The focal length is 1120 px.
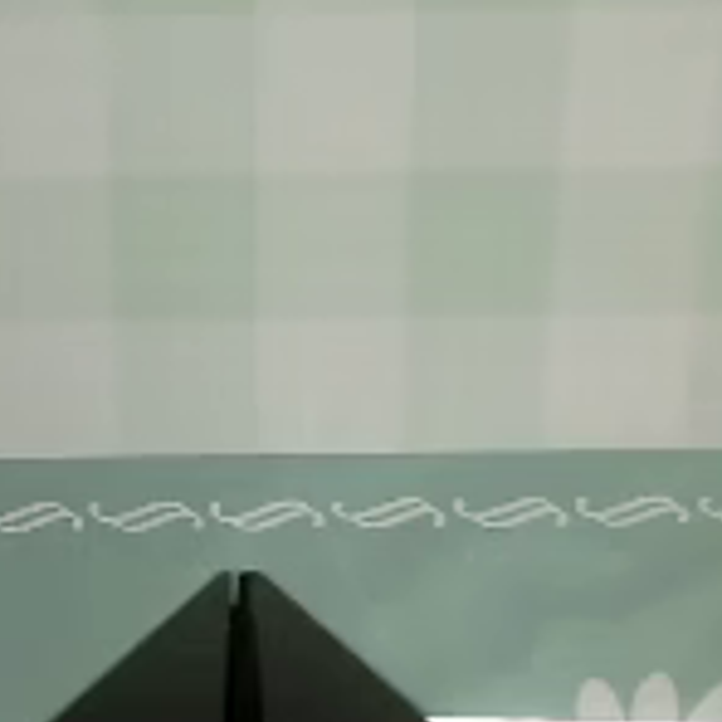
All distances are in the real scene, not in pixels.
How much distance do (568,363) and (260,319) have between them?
0.091 m

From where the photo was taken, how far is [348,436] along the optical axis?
33.6 centimetres

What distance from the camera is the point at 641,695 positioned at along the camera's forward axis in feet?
1.224

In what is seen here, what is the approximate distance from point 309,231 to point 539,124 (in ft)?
0.224

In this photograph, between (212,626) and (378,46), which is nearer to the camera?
(212,626)

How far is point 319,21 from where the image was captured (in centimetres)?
29.8

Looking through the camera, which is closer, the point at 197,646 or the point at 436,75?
the point at 197,646

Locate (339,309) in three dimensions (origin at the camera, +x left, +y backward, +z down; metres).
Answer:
(0.006, -0.323, -0.015)

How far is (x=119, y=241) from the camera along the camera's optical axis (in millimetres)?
310

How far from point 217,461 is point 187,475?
1.0 cm

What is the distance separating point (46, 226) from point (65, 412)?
56 millimetres

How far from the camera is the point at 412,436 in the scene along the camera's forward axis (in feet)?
1.110

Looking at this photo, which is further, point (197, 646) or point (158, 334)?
point (158, 334)

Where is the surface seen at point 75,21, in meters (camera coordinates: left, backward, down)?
(0.075, -0.291, -0.090)

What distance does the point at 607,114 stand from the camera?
0.316m

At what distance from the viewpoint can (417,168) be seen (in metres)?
0.314

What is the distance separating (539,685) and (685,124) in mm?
179

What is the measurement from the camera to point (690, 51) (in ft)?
1.027

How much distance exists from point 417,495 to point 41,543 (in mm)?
117

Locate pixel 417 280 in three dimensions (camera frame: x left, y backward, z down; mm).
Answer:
(-16, -324, -23)

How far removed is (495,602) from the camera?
358mm
